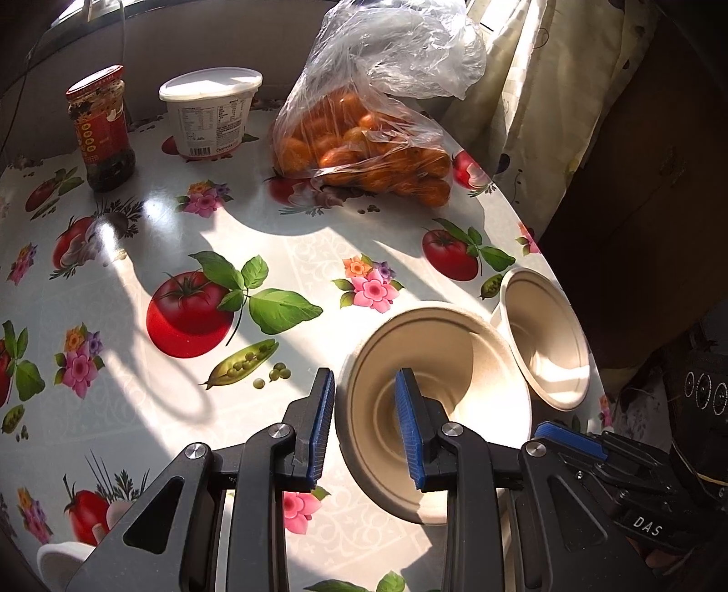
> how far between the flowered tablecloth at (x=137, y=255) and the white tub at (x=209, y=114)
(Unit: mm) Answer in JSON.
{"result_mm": 156}
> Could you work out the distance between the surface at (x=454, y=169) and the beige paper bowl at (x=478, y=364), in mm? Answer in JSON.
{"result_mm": 293}
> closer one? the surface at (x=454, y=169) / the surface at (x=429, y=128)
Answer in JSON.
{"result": "surface at (x=429, y=128)"}
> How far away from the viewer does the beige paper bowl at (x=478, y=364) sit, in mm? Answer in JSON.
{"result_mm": 179}
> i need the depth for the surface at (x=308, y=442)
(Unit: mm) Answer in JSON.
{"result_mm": 74}
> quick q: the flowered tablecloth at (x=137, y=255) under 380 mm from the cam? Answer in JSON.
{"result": true}
